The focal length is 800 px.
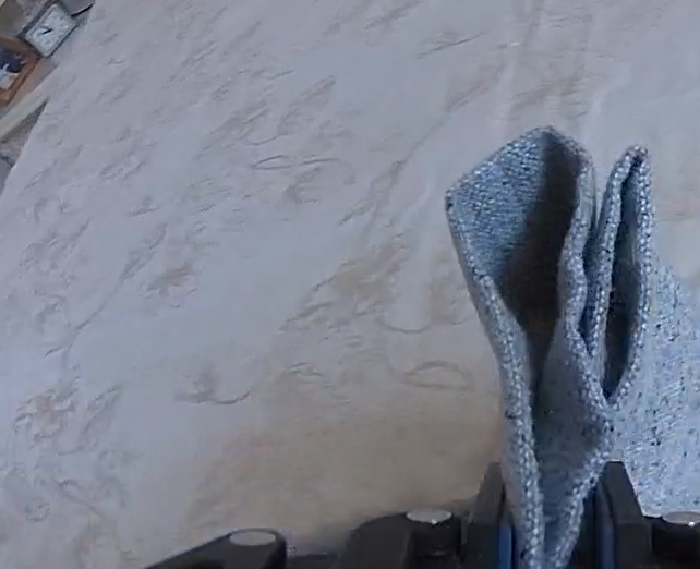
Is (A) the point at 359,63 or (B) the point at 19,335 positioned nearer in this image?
(A) the point at 359,63

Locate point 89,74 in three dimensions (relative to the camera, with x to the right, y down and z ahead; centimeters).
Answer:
(-41.6, -31.5, 118.4)

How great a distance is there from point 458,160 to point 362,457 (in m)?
0.19

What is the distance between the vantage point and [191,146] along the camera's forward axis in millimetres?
765

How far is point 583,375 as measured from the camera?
13.2 cm

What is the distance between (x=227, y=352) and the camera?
529 millimetres

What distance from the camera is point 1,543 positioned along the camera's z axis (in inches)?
24.20

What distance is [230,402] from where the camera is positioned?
1.642ft

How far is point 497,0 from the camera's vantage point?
0.56 meters

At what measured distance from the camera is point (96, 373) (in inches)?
25.16

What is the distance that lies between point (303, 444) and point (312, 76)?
357 mm

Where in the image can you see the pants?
(580, 321)

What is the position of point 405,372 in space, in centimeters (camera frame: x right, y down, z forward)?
(2.8, 4.5, 41.5)

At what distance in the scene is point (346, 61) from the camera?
25.90 inches

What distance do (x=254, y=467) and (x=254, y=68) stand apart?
17.71 inches

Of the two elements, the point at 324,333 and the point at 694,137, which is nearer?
the point at 694,137

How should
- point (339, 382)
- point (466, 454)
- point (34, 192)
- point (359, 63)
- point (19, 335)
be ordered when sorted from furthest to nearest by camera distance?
1. point (34, 192)
2. point (19, 335)
3. point (359, 63)
4. point (339, 382)
5. point (466, 454)

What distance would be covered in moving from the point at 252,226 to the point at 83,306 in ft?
0.74
